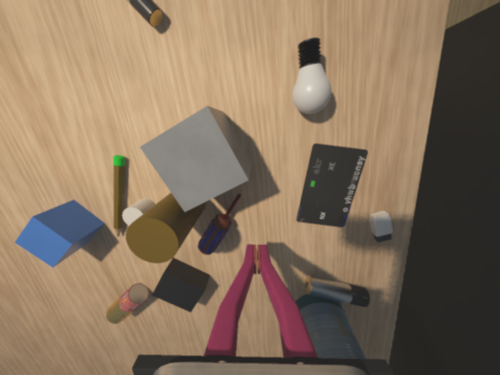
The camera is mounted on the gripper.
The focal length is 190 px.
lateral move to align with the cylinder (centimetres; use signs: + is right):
-6.7
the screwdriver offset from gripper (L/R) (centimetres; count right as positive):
-4.1
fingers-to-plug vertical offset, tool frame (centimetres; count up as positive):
1.2
